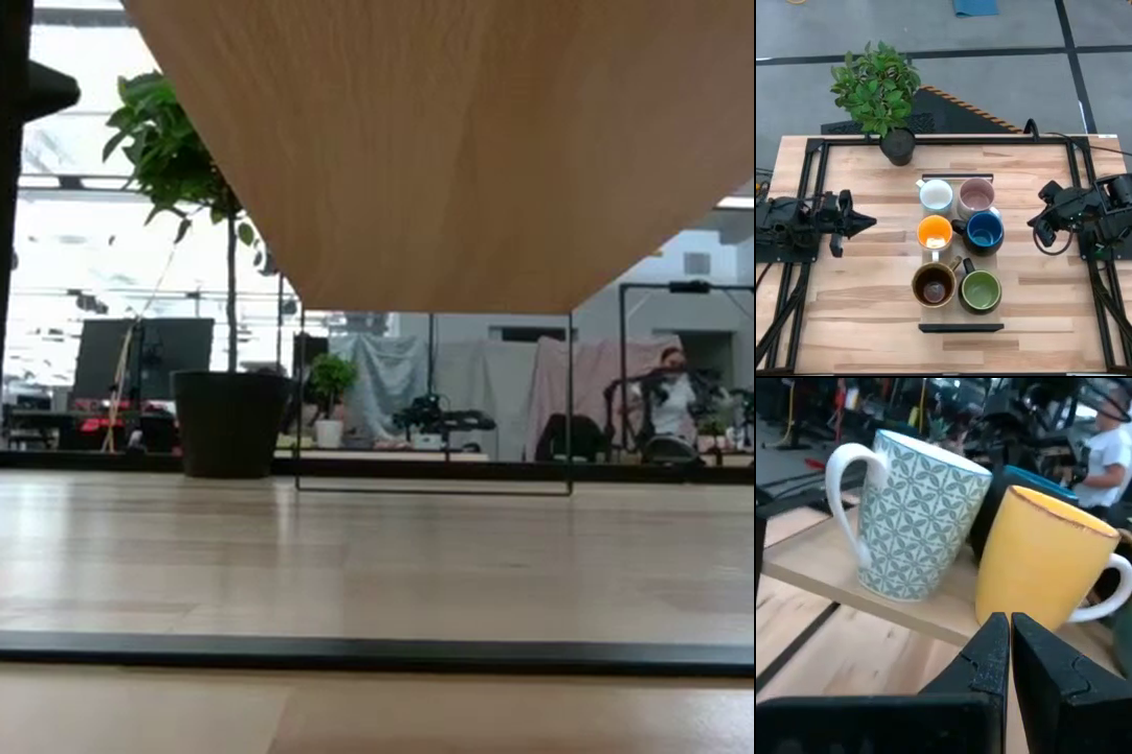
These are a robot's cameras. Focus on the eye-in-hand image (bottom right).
Judging by the image, how wide do you think the patterned white mug located at (919, 514) is (centimetres)? Round it. Just the number.
10
What's the range from the camera to the patterned white mug located at (919, 514) (centimetres)? Round it. Just the number.
23
how far is it the low wooden shelf located at (866, 594) to the patterned white mug located at (919, 514)
Answer in centimetres. Round it. Just the number.
8
